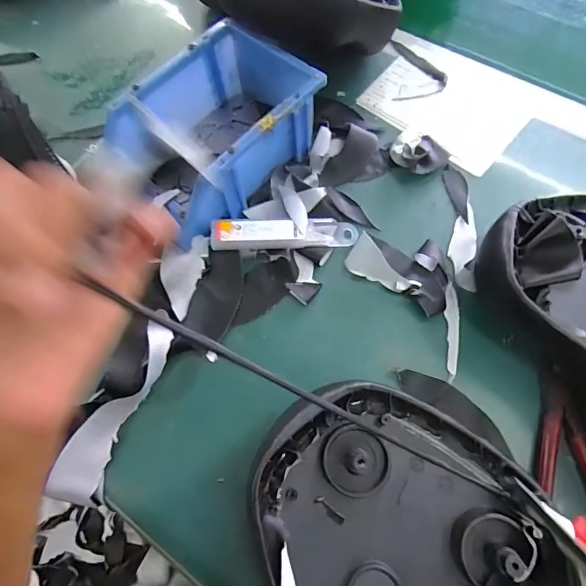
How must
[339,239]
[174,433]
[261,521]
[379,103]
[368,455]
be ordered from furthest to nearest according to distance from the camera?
[379,103] > [339,239] > [174,433] > [368,455] > [261,521]

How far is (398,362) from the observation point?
321 mm

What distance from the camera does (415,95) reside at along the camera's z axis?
0.429 metres

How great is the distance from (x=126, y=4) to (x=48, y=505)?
739 mm

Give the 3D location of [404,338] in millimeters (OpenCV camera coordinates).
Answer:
(90, 36, 330)

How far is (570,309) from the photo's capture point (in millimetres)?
282

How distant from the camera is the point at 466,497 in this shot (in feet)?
0.816

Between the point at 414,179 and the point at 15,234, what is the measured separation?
1.128ft

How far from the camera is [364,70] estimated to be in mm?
443

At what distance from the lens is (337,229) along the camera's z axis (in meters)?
0.366

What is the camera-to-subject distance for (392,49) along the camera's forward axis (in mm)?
453

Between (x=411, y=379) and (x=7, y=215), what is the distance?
0.900ft

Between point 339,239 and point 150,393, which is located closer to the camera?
point 150,393

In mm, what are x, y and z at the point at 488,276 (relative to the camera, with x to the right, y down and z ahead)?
(147, -13, 308)

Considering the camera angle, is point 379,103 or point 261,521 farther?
point 379,103

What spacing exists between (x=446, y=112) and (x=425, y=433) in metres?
0.324

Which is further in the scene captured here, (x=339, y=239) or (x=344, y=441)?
(x=339, y=239)

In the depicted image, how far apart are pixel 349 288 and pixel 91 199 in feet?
0.771

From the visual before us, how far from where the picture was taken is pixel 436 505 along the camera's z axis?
24.8cm

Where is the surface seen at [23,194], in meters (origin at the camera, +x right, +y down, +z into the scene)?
(-0.087, -0.032, 0.132)

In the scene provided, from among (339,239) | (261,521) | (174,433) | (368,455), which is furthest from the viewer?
(339,239)

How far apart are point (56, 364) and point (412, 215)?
313mm

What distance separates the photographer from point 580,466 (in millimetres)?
288
